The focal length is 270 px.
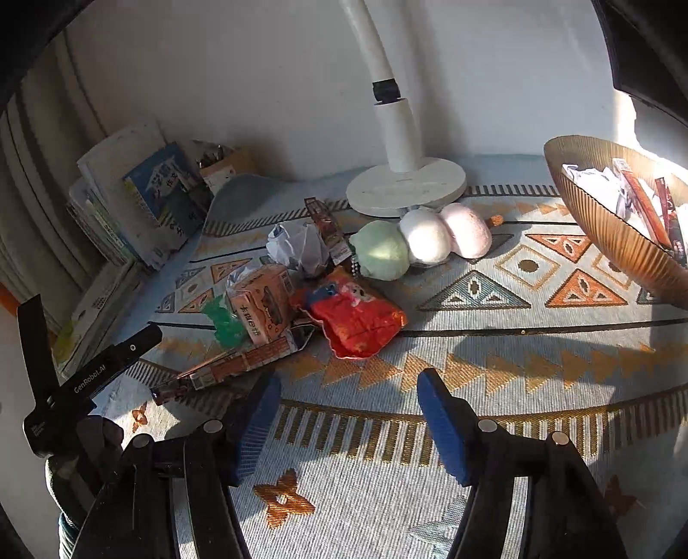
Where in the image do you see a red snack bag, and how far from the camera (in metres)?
[357,318], 0.172 metres

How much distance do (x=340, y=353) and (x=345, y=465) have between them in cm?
6.9

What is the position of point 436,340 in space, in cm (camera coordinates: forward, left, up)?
(16.7, -5.9, -2.4)

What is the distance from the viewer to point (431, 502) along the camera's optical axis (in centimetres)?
10.3

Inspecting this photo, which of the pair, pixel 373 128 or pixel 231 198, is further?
pixel 231 198

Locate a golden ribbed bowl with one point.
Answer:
[619,241]

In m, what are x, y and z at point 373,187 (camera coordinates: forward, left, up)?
(0.311, -0.033, 0.148)

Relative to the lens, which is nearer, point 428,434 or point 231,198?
point 428,434

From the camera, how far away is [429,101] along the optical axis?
285 millimetres

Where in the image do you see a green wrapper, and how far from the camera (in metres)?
(224, 322), 0.208 metres

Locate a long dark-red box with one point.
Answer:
(232,370)

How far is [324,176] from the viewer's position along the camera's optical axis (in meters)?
0.430

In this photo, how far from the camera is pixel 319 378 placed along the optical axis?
0.579 feet

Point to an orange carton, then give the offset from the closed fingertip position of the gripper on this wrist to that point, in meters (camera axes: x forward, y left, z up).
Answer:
(262, 307), offset (0.047, 0.059, 0.034)

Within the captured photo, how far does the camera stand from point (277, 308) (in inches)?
7.50

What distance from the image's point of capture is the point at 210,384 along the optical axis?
0.189 m

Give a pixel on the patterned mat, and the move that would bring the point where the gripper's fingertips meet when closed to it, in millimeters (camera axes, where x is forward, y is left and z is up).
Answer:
[495,344], offset (21, -94, 11)

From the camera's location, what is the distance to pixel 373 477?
0.123 m

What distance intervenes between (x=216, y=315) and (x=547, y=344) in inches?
9.95

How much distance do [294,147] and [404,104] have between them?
0.219 meters

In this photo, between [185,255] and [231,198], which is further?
[185,255]

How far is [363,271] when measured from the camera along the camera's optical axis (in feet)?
0.647

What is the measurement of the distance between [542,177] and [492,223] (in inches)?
6.96
